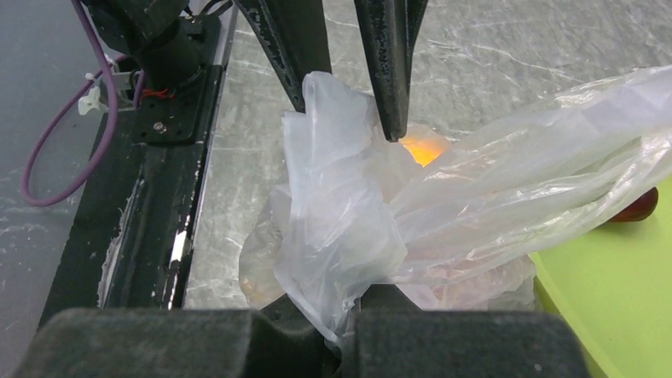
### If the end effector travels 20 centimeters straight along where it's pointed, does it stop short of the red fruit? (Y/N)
N

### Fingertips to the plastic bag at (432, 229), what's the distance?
approx. 3.5 centimeters

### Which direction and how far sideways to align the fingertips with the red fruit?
right 23.6 centimeters

